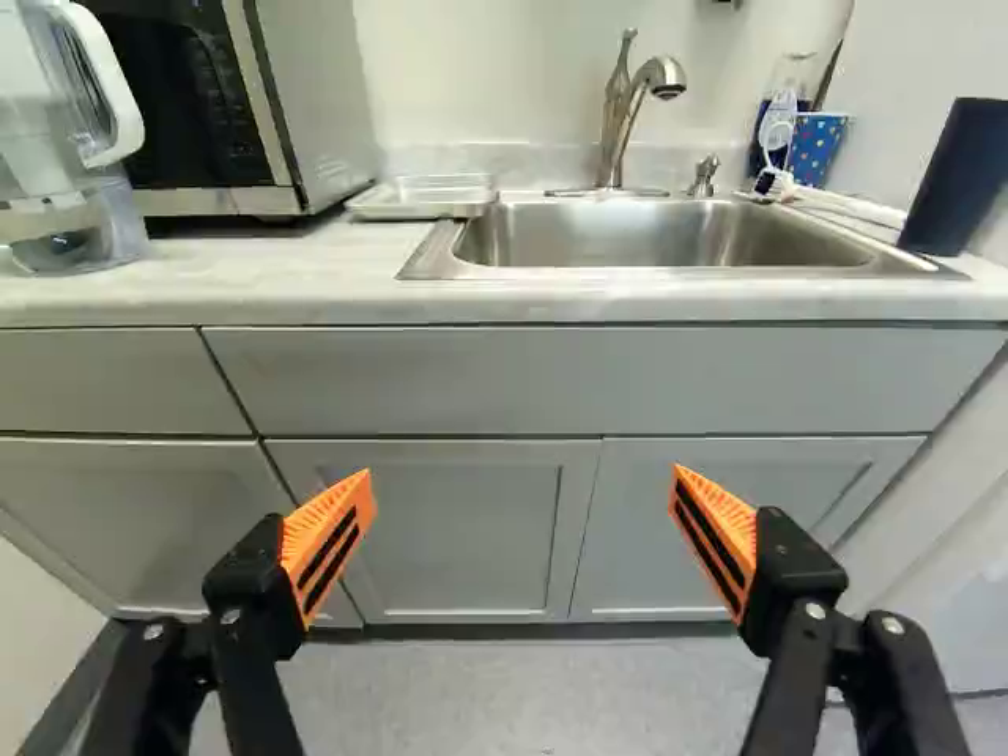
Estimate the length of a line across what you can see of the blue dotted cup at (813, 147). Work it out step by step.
Actual span ≈ 7.9 cm
Opposite edges: (792, 143), (837, 152)
Span in pixels = √((837 - 792)² + (152 - 143)²) = 46 px
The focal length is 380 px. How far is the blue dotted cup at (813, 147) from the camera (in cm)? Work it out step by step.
Depth = focal length · actual span / span in pixels = 380 · 7.9 / 46 = 65.3 cm
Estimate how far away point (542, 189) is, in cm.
83.9
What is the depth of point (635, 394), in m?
0.445
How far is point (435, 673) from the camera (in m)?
0.761
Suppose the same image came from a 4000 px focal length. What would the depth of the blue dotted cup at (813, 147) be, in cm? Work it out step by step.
Depth = focal length · actual span / span in pixels = 4000 · 7.9 / 46 = 687.0 cm
